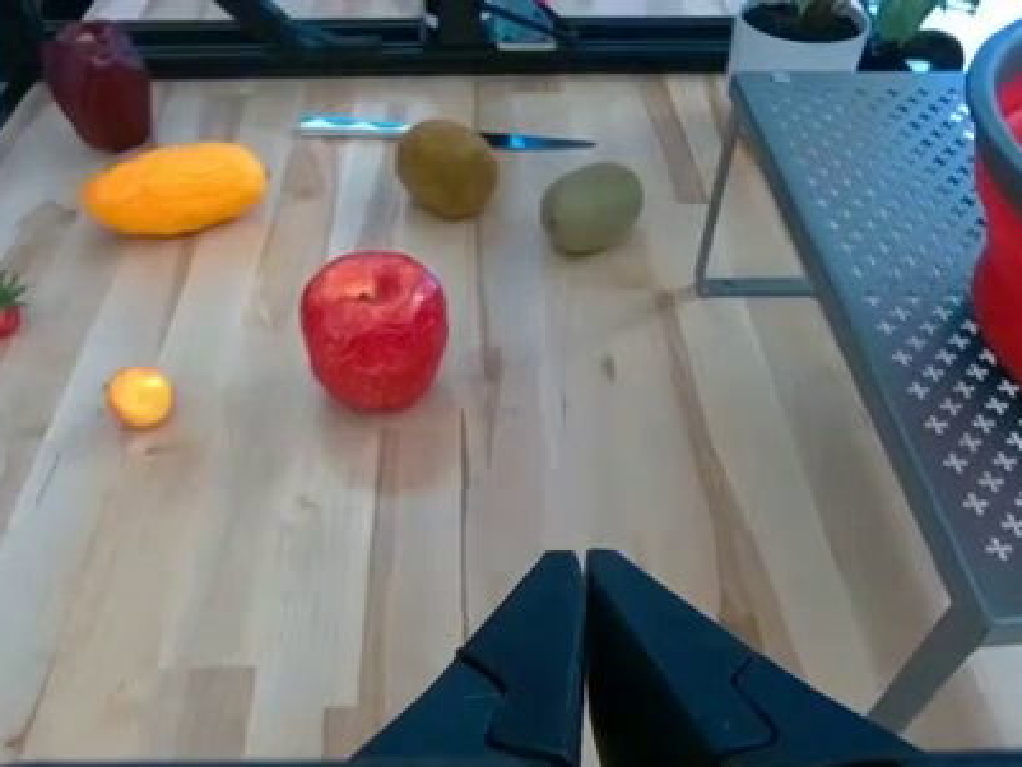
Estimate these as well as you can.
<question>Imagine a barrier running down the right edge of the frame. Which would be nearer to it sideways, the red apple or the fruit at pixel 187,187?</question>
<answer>the red apple</answer>
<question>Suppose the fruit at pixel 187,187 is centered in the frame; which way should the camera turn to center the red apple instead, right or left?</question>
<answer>right</answer>
